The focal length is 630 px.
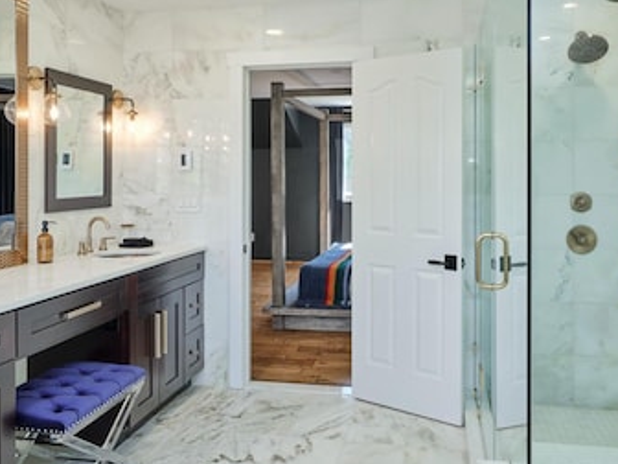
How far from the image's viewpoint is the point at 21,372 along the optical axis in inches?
118

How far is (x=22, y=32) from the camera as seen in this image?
3111 millimetres

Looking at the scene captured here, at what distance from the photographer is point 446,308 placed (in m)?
3.51

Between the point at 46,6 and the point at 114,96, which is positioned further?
the point at 114,96

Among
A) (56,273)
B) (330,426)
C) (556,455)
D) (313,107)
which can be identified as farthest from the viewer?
(313,107)

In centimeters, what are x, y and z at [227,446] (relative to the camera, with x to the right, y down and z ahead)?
(-41, 105, 311)

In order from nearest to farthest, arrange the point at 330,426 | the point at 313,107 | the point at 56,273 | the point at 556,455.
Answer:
the point at 556,455, the point at 56,273, the point at 330,426, the point at 313,107

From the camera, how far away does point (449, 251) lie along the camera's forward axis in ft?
11.5

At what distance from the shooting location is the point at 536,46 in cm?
195

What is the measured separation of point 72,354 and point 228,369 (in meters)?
1.23

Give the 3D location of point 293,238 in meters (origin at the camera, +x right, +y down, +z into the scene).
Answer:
(-0.26, 0.10, 10.00)

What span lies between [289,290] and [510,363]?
13.9ft

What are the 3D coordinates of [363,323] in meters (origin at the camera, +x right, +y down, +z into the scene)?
(0.32, 0.55, 3.82)

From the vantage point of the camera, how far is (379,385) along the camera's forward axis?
3764mm

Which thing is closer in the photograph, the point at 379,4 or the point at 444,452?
the point at 444,452

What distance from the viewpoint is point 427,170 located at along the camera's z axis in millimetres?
3559

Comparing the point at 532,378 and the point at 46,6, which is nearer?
the point at 532,378

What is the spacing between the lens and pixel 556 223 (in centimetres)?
216

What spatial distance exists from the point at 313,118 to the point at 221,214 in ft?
19.1

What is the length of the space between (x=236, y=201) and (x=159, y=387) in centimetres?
123

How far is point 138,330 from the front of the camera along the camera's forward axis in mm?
3161

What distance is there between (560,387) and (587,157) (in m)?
0.95

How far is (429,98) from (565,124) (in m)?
1.28
